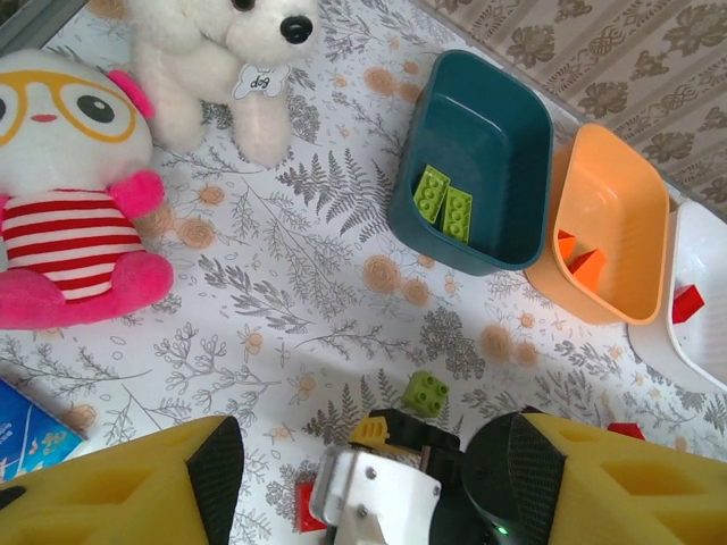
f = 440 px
Q1. The white dog doesn't move. Which way, right or left, does the green brick near <426, 391> need to travel in the image to reach it? Answer in JSON.
A1. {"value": "left"}

Q2. When the green brick near <426, 391> is moved to the striped pink doll, does it go right or left in the photo? Answer in JSON.
A2. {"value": "left"}

Q3. Please indicate whether the robot's gripper is to the left or right of the blue card in the image. Answer in JSON.
A3. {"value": "right"}

Q4. Would moving the gripper ahead by 33 centimeters leave its fingertips short of the blue card? Answer in JSON.
A4. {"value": false}

Q5. Moving the blue card so it sits at the green brick near <426, 391>: farther from the camera, or closer to the camera? Answer in JSON.
A5. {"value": "farther"}

Q6. which way does the blue card move in the image to get to the white dog, up or down? Answer in JSON.
A6. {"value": "up"}

Q7. which way does the striped pink doll move in the image to get to the white dog, up or down? Answer in JSON.
A7. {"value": "up"}

Q8. Looking at this image, if the gripper moves 9 centimeters forward, will the fingertips travel beyond the striped pink doll? Answer in JSON.
A8. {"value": false}

